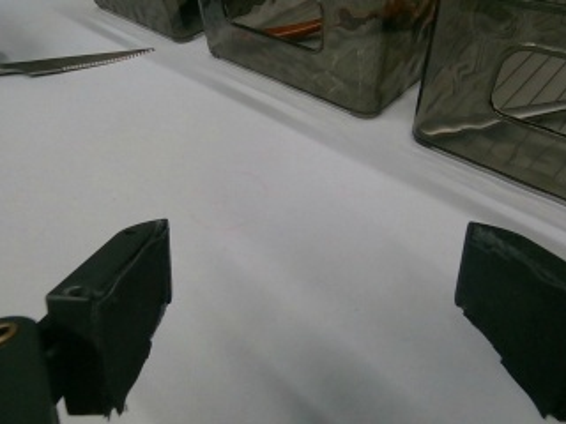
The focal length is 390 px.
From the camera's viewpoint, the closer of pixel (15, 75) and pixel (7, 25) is pixel (15, 75).
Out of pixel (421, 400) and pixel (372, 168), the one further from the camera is pixel (372, 168).
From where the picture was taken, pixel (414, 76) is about 0.24 meters away.
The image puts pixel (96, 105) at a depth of 0.26 meters.
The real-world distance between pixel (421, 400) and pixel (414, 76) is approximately 0.19 meters.
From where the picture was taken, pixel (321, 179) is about 0.19 meters away.
